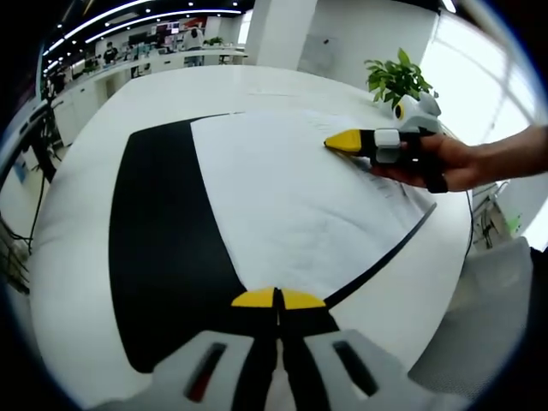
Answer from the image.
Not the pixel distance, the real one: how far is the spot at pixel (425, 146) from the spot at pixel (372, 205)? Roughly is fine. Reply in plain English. Roughly 11 centimetres.
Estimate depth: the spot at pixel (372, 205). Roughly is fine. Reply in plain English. The spot at pixel (372, 205) sits about 19 centimetres away.
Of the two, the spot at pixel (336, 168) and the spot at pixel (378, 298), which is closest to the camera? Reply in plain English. That would be the spot at pixel (378, 298).
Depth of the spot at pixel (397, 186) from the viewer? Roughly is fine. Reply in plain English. Close to 24 centimetres.
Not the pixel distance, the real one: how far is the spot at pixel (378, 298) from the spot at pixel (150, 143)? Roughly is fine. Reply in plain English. That's roughly 33 centimetres.
